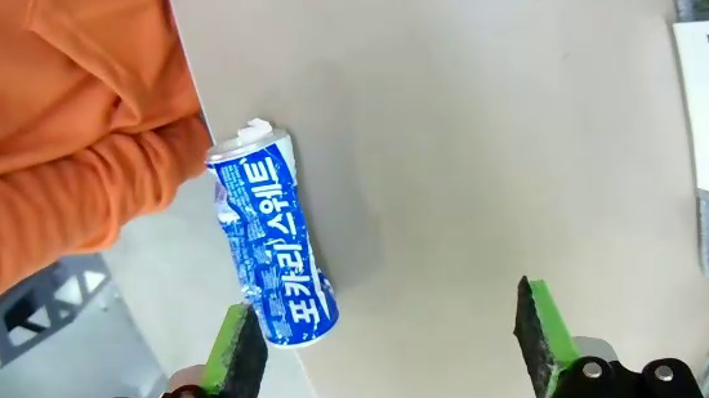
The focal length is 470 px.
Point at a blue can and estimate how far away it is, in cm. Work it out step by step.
Pixel: (272, 254)
Edge pixels: (241, 128), (300, 345)
Apparent size = √((300 − 241)² + (345 − 128)²) = 225 px
True size ≈ 13.2 cm
Depth = focal length × true size / apparent size = 470 × 13.2 / 225 = 27.6 cm
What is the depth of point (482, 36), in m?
0.249
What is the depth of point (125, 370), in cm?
154.1
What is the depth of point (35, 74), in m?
0.223
